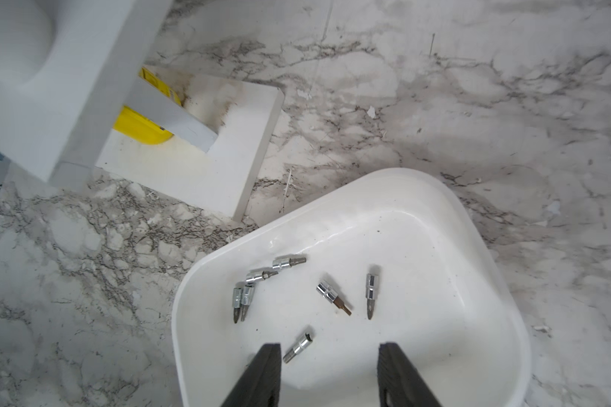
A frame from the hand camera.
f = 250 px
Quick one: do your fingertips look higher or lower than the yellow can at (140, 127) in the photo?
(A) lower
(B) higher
A
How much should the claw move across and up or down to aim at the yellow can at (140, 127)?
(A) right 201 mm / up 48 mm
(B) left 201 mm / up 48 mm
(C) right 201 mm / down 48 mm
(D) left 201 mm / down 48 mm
B
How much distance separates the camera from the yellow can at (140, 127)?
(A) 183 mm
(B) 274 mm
B
